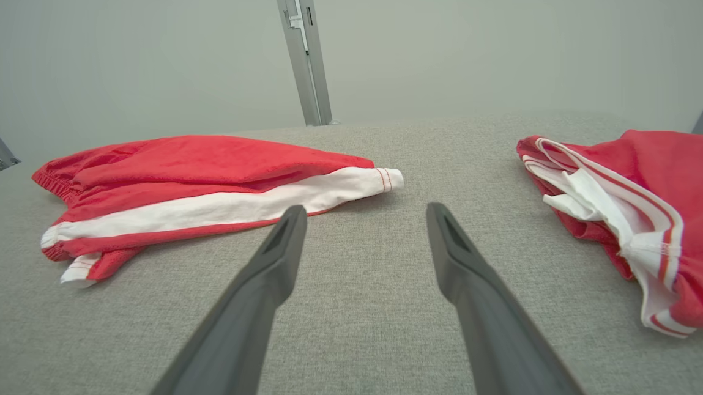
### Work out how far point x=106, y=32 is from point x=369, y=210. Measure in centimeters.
83.3 cm

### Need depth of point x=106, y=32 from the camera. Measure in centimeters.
68.5 cm

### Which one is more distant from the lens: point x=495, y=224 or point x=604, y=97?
point x=604, y=97

